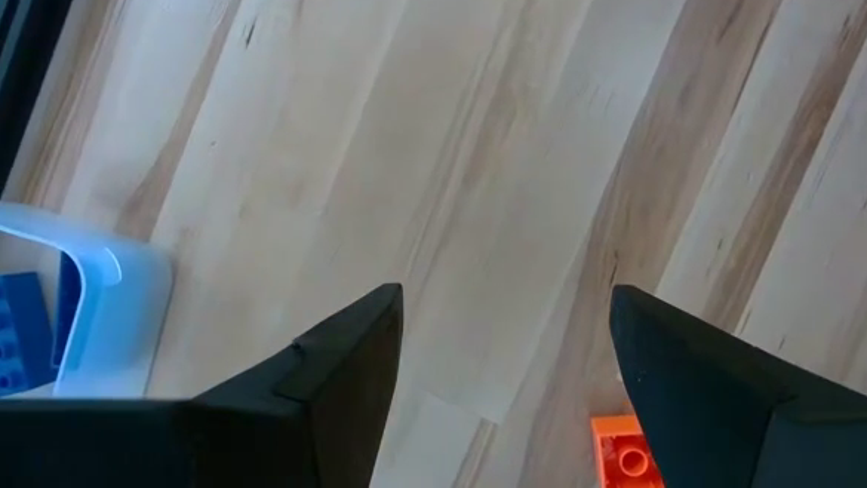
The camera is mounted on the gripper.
[INFO] gripper line to the blue block near <25, 370>, vertical (wrist cam): 10.9 centimeters down
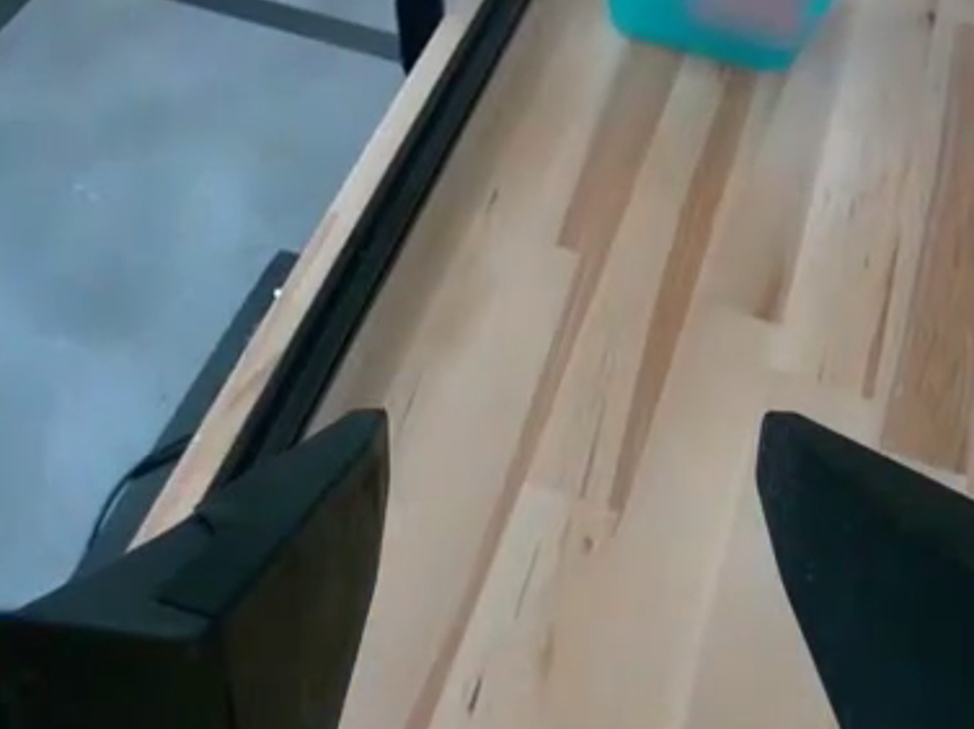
[INFO] gripper line to the teal bin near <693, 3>, vertical (wrist cam): 5.6 centimeters up
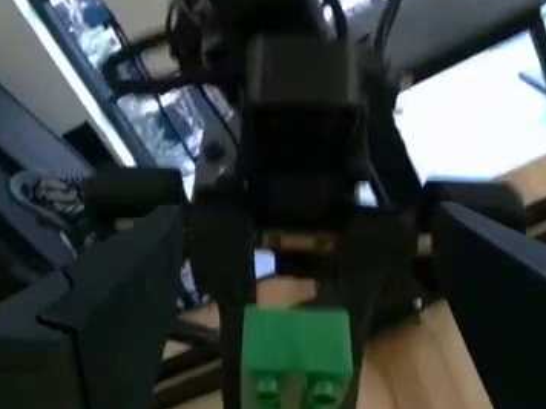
[INFO] gripper line to the green block, vertical (wrist cam): 4.8 centimeters down
